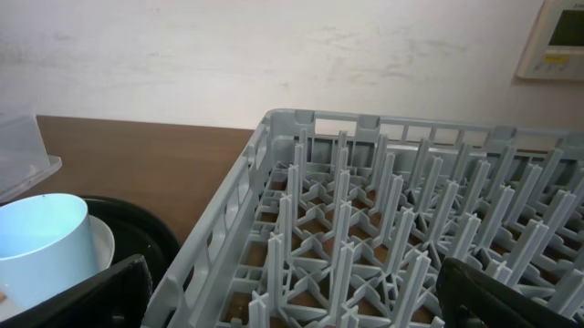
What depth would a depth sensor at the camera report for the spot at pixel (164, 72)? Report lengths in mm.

597

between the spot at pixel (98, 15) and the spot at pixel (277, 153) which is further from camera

spot at pixel (98, 15)

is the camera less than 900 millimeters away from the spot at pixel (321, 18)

Yes

